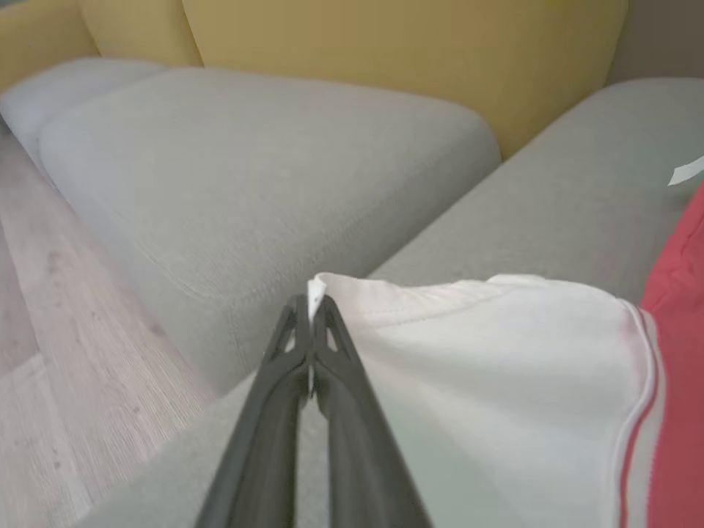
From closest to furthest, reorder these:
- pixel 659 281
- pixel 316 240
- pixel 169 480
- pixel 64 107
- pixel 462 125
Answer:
pixel 169 480 → pixel 659 281 → pixel 316 240 → pixel 462 125 → pixel 64 107

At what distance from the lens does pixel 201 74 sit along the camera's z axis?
95.0 centimetres

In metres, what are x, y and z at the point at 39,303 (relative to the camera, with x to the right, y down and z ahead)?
(-0.865, 0.109, 0.883)

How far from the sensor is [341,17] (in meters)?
0.731

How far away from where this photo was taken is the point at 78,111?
876 millimetres

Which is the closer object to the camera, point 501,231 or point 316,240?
point 501,231

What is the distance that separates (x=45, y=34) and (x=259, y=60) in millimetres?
1649

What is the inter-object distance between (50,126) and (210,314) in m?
0.967

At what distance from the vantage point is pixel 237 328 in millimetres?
357

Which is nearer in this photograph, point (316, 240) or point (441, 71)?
point (316, 240)

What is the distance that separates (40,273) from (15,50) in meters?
1.512

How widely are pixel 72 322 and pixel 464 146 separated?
963 mm

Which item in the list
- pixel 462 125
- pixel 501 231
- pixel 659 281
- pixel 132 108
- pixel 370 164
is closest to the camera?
pixel 659 281

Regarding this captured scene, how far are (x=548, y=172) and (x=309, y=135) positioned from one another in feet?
1.042

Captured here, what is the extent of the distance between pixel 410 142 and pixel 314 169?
14.1cm

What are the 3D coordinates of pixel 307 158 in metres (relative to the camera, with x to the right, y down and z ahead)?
(-0.061, -0.144, 0.490)

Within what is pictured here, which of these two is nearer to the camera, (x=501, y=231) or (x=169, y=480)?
(x=169, y=480)

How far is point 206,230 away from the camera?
0.416 meters

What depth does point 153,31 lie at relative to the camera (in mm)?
1270

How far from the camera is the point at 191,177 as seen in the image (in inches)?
19.77

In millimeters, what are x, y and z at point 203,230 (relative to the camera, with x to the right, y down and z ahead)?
(-179, -41, 417)

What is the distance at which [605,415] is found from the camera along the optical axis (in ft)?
0.613

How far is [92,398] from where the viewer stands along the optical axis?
0.657 meters
